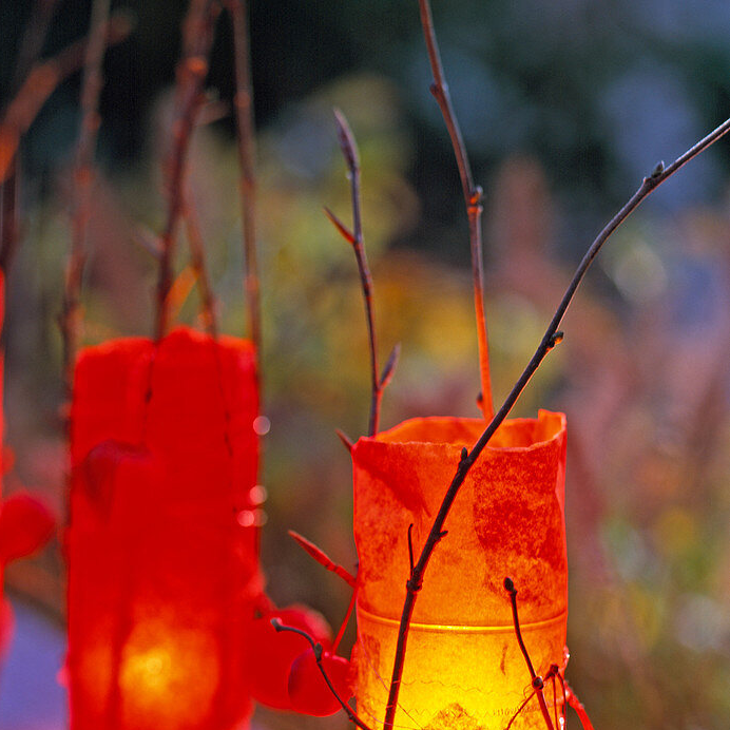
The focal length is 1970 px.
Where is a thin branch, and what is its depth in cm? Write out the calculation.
Position in the image: (361, 257)
Opposite edges: (338, 109), (377, 431)
Apparent size = √((377 − 338)² + (431 − 109)²) = 324 px
True size ≈ 9.0 cm
Depth = focal length × true size / apparent size = 1970 × 9.0 / 324 = 54.7 cm
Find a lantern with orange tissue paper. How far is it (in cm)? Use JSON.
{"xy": [450, 723], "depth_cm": 53.0}
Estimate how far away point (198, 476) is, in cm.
63.3
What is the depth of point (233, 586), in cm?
64.5
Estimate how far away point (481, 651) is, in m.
0.528
